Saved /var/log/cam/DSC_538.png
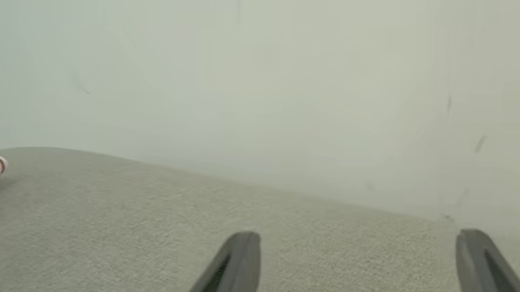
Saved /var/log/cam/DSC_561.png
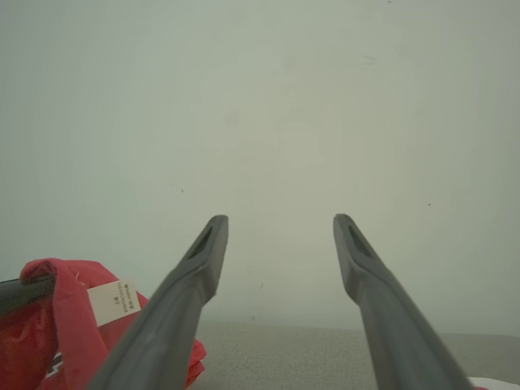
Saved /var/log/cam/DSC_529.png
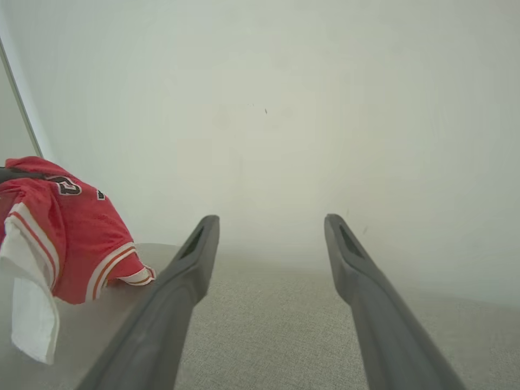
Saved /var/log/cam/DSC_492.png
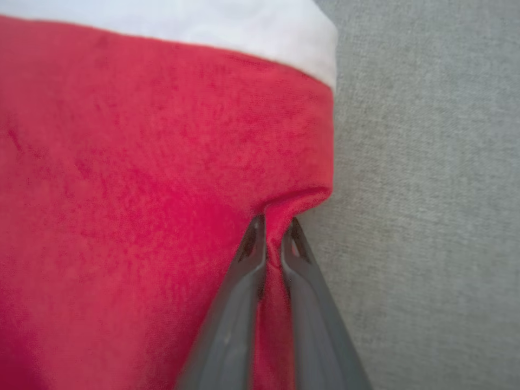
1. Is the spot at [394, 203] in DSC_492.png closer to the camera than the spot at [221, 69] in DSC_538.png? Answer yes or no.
Yes
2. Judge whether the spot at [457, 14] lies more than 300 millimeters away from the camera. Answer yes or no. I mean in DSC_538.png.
Yes
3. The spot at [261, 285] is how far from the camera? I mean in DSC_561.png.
645 millimeters
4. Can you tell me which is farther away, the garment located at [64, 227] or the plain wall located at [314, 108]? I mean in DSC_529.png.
The plain wall
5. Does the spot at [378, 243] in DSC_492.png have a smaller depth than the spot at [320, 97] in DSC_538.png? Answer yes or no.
Yes
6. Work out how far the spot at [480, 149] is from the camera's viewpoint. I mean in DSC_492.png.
101 millimeters
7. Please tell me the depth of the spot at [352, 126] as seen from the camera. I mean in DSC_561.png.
543 millimeters
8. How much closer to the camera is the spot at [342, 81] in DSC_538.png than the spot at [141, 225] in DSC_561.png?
194 millimeters
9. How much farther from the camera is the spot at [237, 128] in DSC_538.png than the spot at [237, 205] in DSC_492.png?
510 millimeters
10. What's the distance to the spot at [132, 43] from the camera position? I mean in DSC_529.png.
625 millimeters
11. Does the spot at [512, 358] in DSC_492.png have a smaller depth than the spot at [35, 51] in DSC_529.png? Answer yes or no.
Yes
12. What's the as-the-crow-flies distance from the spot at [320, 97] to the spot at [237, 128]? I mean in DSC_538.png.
128 millimeters
